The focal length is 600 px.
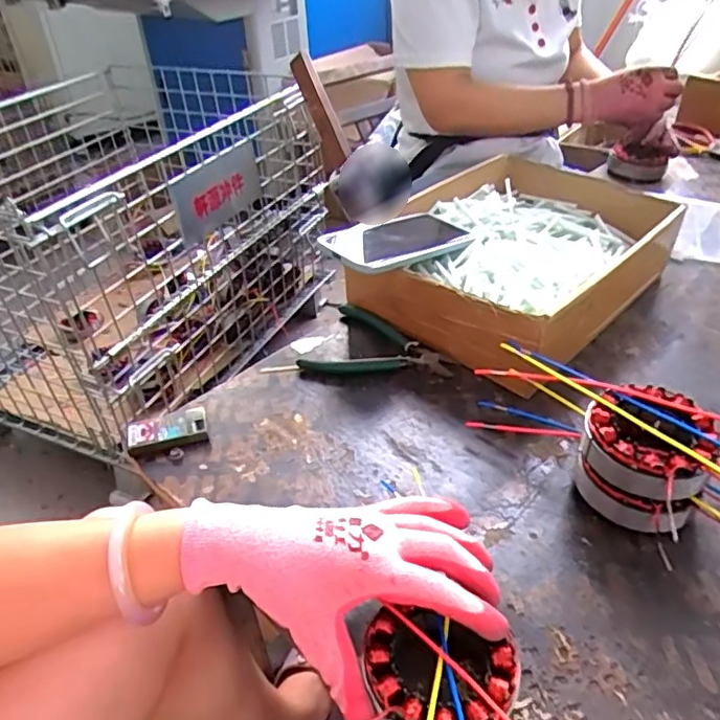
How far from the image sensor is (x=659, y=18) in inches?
50.87

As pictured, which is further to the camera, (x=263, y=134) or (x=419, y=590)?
(x=263, y=134)

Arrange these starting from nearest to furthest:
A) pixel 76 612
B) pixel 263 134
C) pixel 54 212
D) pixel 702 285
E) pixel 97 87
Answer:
pixel 76 612
pixel 702 285
pixel 54 212
pixel 263 134
pixel 97 87

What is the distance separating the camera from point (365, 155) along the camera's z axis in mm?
1130

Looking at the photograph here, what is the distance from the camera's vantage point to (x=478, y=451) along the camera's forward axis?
0.51 metres

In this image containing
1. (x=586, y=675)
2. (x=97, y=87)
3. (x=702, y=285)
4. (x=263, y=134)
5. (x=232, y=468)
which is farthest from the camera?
(x=97, y=87)

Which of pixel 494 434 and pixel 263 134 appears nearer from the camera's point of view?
pixel 494 434

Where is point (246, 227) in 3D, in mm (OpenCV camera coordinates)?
(-243, -283, 1274)

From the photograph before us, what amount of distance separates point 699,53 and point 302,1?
1086 mm

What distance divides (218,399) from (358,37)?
6.764 feet

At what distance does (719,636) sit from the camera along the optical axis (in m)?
0.38

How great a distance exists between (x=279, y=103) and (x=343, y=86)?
0.533 ft

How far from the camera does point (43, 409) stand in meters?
1.17

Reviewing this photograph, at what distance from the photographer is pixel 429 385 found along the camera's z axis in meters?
0.57

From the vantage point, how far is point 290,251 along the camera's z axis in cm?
148.2

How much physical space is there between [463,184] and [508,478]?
1.326 feet

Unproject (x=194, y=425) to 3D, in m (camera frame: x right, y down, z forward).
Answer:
(-0.146, 0.058, 0.524)

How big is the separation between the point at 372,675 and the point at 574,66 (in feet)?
3.58

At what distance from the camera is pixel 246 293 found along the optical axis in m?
1.33

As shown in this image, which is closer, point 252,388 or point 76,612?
point 76,612

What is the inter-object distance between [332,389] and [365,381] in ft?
0.11

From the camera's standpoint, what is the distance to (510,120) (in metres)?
1.00

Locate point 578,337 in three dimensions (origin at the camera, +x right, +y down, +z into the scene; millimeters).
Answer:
(212, -22, 580)
